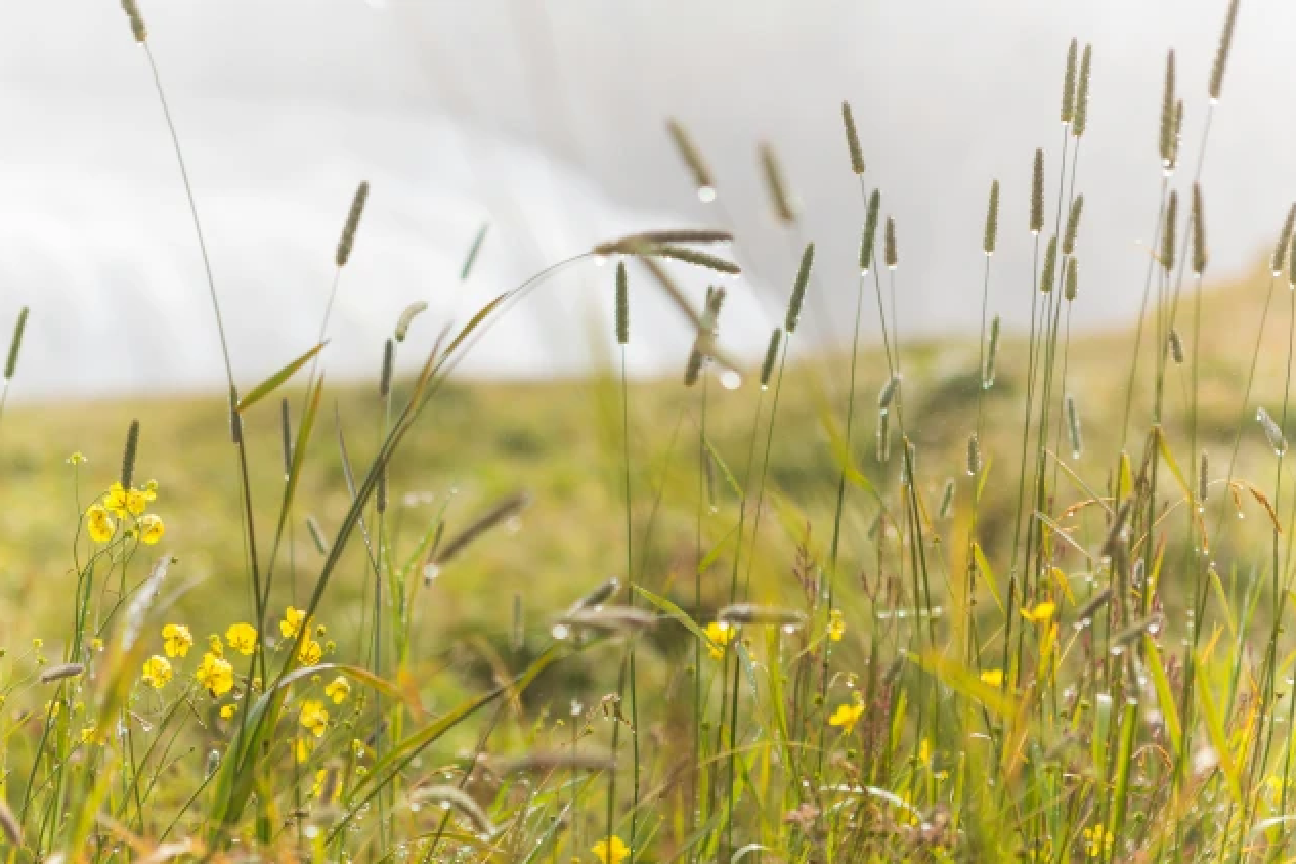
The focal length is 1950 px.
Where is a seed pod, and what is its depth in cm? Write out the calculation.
Position in the image: (1168, 115)
Opposite edges: (1165, 168), (1170, 50)
Size in pixels = sqrt((1170 - 1165)^2 + (168 - 50)^2) = 118 px
Real size: about 4.0 cm
Depth = focal length * real size / size in pixels = 1950 * 4.0 / 118 = 66.1 cm
